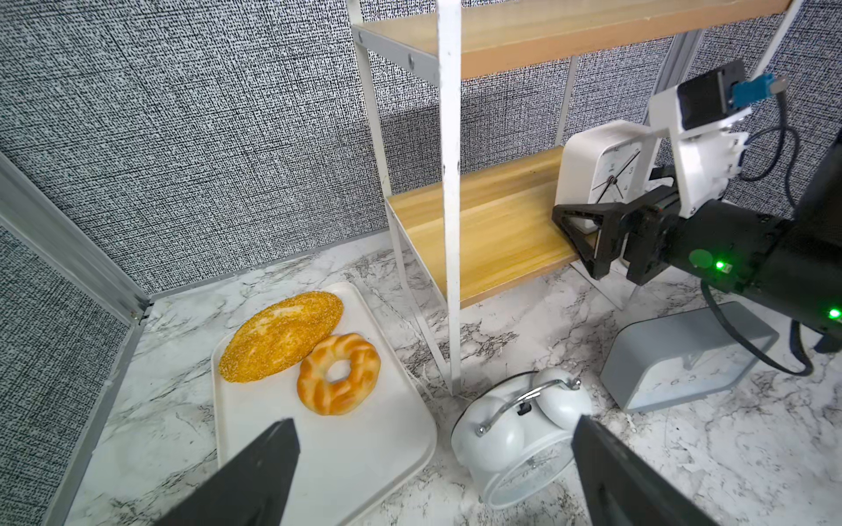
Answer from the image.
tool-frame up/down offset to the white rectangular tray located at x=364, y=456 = down 0.228 m
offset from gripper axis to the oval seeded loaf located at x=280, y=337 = left 0.193 m, down 0.159 m
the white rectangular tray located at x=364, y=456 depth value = 0.320 m
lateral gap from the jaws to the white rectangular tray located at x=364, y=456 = left 0.072 m
